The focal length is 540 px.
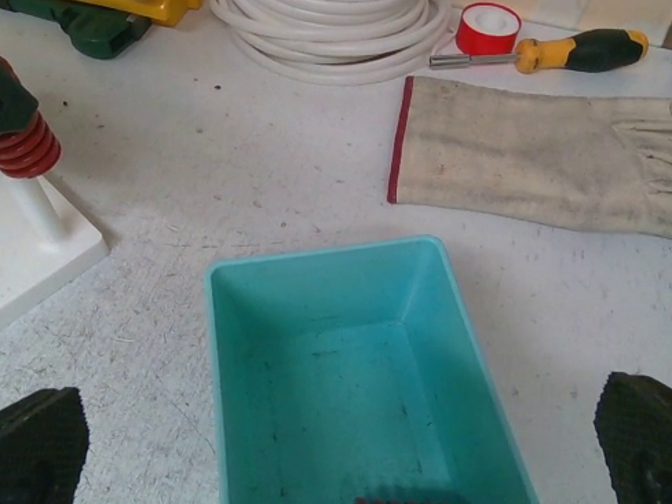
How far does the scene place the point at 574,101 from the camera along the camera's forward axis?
1.306 ft

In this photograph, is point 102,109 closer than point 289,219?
No

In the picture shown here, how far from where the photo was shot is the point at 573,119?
0.384m

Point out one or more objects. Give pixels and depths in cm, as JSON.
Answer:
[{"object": "held spring", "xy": [19, 149], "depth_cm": 22.6}, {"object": "red tape roll", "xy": [489, 29], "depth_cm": 43.1}, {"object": "teal bin", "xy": [303, 309], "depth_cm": 27.1}, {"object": "screwdriver", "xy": [579, 47], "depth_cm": 42.2}, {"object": "work glove", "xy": [565, 157], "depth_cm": 35.5}]

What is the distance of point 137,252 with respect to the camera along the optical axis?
12.29 inches

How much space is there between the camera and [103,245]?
12.09 inches

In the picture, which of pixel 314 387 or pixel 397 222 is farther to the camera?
pixel 397 222

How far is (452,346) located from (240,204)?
6.52 inches

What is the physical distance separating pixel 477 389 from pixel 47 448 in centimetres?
17.1

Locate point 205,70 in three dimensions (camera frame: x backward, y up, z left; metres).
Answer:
(-0.410, 0.142, 0.102)

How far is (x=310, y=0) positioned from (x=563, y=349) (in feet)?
0.921

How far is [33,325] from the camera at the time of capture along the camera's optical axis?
28.2 cm

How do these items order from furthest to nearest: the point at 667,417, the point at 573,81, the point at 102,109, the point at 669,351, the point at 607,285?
the point at 573,81, the point at 102,109, the point at 607,285, the point at 669,351, the point at 667,417

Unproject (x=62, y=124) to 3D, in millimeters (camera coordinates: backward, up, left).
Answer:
(-366, 89, 192)

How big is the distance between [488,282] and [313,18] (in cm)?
22.4

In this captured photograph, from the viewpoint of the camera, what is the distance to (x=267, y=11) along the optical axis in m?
0.387

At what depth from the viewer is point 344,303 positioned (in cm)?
27.4

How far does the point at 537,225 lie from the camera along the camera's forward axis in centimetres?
34.7
